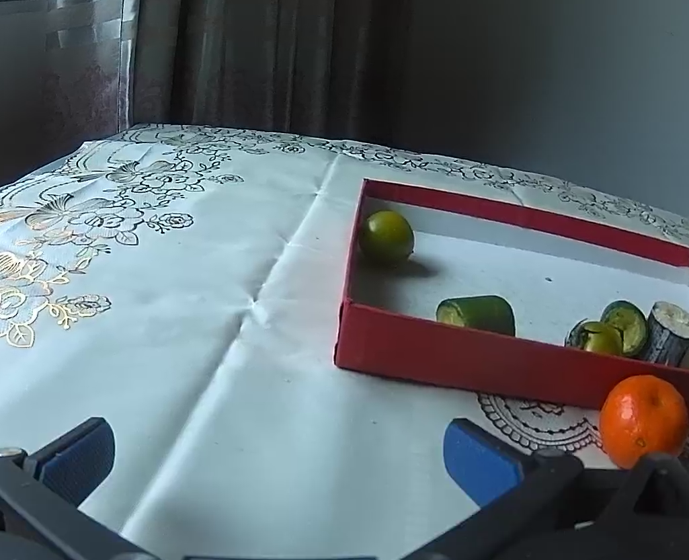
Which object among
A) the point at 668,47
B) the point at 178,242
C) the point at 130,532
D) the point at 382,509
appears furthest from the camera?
the point at 668,47

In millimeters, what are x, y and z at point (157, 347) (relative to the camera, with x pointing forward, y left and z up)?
(219, 86, -31)

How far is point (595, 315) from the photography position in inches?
11.92

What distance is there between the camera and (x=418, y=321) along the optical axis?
0.669ft

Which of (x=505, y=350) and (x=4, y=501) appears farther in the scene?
(x=505, y=350)

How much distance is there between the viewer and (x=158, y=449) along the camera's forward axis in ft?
0.544

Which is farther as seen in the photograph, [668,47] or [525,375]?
[668,47]

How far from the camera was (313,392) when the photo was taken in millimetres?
209

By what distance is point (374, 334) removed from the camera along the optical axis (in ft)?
0.691

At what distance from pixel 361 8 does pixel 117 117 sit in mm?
709

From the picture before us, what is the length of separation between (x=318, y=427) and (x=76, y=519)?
0.131 meters

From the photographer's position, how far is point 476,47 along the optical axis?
1.149 meters

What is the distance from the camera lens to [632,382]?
0.626 feet

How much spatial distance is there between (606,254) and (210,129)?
0.496m

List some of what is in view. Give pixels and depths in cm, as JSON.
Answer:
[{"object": "orange mandarin", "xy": [644, 420], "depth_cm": 17.6}, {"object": "box", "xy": [497, 353], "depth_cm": 20.7}]

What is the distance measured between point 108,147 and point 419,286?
0.403 meters

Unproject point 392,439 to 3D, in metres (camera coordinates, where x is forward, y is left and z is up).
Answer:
(0.190, -0.020, -0.062)

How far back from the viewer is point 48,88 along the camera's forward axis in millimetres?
628
